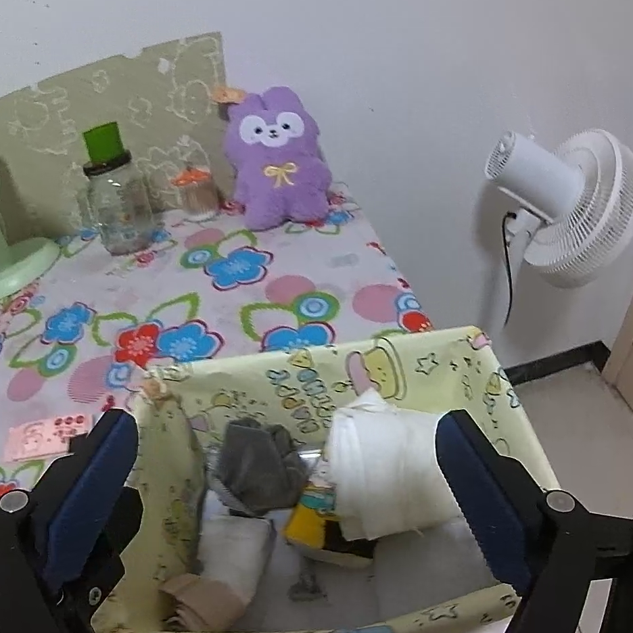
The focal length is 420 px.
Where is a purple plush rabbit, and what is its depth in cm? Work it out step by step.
Location: (272, 138)
Edges: (234, 167), (317, 148)
Size in pixels = sqrt((317 - 234)**2 + (167 - 148)**2) = 85 px
Actual size ~ 12.0 cm
Depth = focal length * actual size / size in pixels = 420 * 12.0 / 85 = 59.3 cm
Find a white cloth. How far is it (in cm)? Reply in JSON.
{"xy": [391, 487], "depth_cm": 18.8}
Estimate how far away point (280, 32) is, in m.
0.542
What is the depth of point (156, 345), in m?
0.398
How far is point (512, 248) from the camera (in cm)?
63.0
